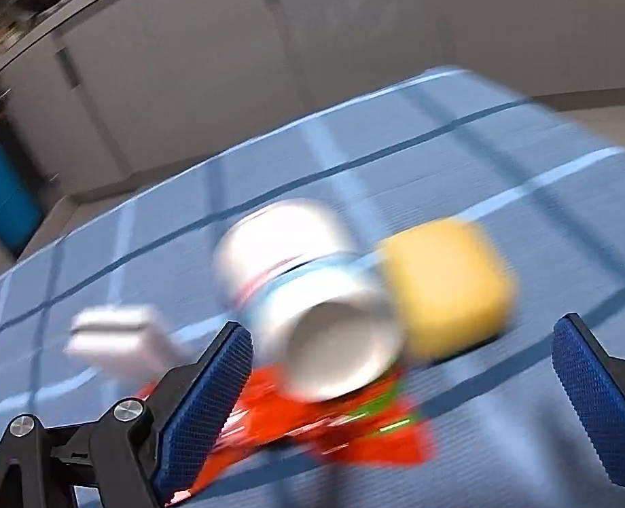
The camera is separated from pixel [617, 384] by 0.067 m.
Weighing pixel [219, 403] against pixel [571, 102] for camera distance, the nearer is pixel [219, 403].
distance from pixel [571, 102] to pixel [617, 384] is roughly 1.262 m
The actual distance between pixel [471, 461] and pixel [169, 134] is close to 1.429 m.
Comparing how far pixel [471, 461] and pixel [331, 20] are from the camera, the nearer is pixel [471, 461].
